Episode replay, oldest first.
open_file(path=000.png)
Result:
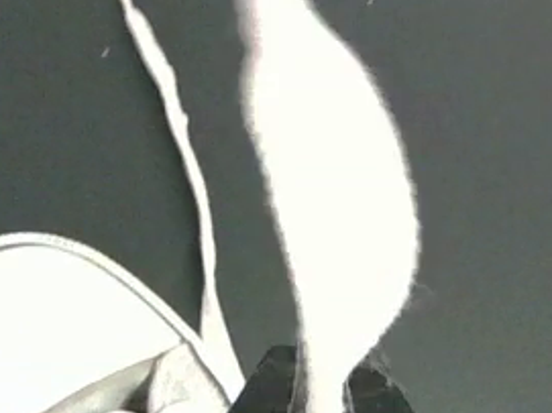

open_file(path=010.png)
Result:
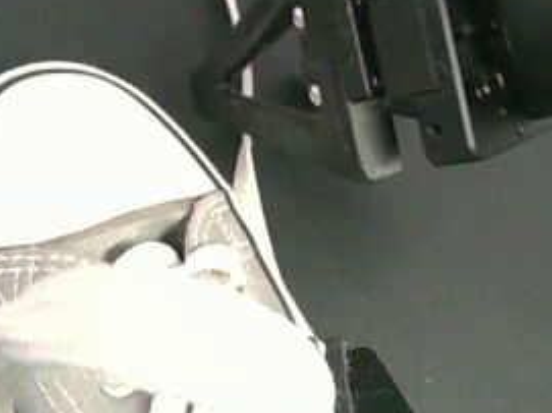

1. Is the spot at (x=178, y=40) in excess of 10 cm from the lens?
yes
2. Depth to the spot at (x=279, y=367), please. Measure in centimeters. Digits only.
9
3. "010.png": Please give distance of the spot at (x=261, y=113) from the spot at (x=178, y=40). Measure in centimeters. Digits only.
8
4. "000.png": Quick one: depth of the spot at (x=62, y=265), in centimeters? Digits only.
24
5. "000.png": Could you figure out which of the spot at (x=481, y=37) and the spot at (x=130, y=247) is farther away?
spot at (x=481, y=37)
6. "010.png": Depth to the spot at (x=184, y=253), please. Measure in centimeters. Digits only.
21
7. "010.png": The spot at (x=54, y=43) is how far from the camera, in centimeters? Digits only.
27
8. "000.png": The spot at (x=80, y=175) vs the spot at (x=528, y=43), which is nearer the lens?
spot at (x=80, y=175)
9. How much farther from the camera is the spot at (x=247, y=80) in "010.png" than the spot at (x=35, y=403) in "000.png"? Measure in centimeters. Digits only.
8
